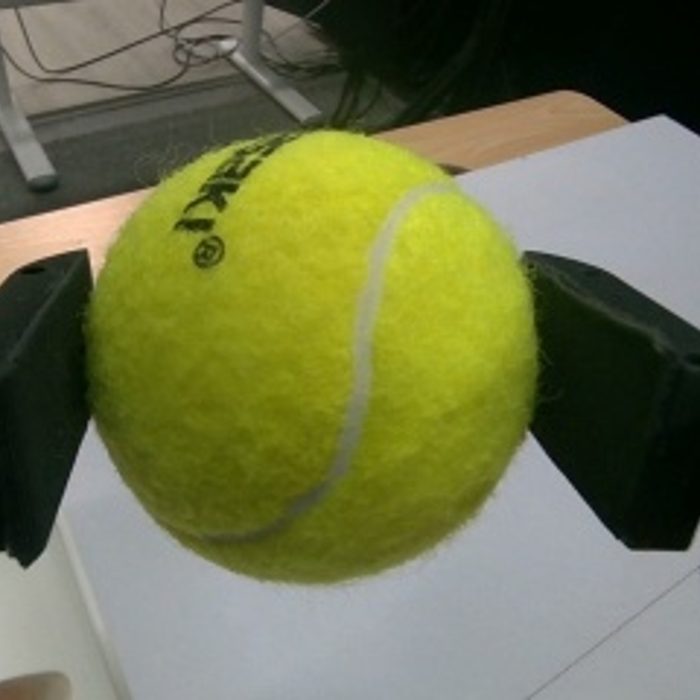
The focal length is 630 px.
What's the minimum gripper opening that fits around the fuzzy yellow-green tennis ball near (310, 336)?
Answer: 67 millimetres
Depth of the fuzzy yellow-green tennis ball near (310, 336) from the viewer?
Answer: 78 millimetres
